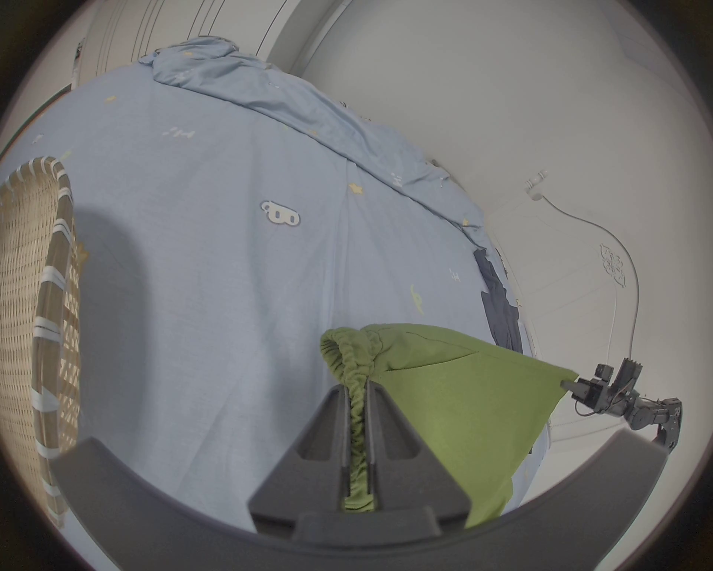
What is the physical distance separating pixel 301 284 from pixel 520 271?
1.184m

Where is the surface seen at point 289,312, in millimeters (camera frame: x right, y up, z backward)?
(-63, -26, -176)

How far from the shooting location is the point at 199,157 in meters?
0.181

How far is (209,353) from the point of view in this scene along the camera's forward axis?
121 mm

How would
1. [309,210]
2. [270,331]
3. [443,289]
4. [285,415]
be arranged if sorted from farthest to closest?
[443,289], [309,210], [270,331], [285,415]

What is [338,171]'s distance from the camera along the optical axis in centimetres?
34.6

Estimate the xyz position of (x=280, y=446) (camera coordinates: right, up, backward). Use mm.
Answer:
(-60, -127, -118)

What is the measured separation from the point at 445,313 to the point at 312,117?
0.521 m

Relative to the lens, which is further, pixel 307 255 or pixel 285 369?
pixel 307 255

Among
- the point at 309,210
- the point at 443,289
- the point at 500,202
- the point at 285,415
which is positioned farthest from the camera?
the point at 500,202

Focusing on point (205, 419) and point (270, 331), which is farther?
point (270, 331)

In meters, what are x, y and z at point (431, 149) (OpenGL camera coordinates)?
(0.585, 1.068, -1.262)

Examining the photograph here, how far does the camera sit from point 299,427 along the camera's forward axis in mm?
133

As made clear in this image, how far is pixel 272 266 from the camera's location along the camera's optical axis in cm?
18.6

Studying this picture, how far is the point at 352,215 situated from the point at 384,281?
4.80 inches

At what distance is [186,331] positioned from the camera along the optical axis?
0.384ft

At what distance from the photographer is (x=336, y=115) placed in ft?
1.257

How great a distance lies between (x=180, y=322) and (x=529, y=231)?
140.3 cm

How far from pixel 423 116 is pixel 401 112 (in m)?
0.162

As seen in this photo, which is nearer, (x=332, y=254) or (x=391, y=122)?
(x=332, y=254)

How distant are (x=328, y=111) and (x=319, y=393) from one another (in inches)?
22.57

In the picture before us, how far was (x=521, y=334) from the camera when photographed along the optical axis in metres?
0.669

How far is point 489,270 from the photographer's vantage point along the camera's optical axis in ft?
1.975
